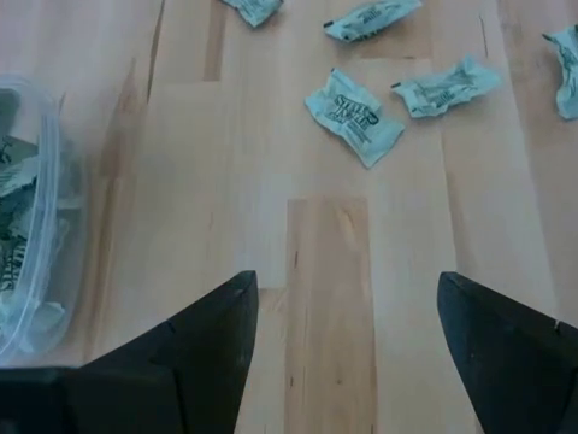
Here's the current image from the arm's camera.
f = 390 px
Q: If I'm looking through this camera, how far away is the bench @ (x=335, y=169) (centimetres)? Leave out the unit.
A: 21.6
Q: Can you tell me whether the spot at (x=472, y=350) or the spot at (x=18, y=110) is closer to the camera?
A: spot at (x=472, y=350)
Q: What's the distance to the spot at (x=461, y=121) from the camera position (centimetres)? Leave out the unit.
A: 21.7
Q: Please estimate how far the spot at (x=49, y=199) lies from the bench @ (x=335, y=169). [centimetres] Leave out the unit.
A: 13.9
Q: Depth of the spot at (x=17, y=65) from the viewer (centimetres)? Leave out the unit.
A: 26.4
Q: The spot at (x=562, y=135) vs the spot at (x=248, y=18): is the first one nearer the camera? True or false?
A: True.
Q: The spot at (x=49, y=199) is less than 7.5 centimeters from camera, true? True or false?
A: False.
